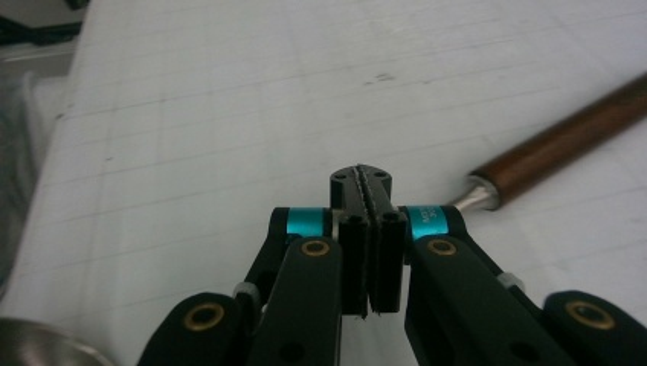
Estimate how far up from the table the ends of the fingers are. 1.6 centimetres
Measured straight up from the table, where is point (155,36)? 0.0 centimetres
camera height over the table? 11.5 centimetres
